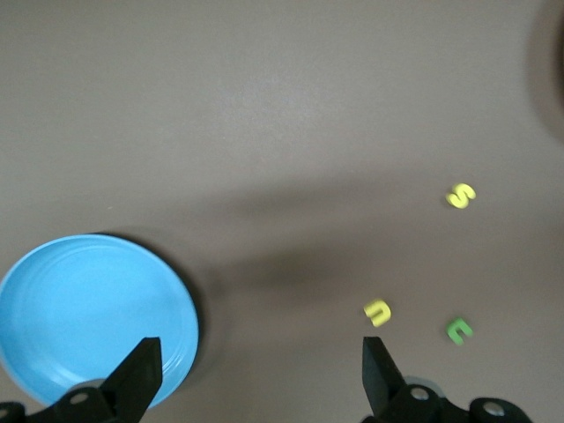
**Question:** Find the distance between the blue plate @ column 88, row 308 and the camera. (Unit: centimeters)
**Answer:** ~35.2 centimeters

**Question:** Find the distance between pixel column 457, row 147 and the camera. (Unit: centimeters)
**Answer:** ~34.2 centimeters

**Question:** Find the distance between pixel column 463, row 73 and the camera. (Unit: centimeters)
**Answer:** ~32.9 centimeters

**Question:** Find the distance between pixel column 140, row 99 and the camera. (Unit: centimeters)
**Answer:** ~32.2 centimeters

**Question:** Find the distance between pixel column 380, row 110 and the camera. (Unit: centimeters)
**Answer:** ~33.3 centimeters

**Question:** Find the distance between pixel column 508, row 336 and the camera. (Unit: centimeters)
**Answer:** ~38.3 centimeters

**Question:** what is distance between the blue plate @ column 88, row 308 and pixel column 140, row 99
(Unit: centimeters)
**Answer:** ~22.0 centimeters

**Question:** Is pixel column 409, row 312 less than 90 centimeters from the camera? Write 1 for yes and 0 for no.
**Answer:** 1

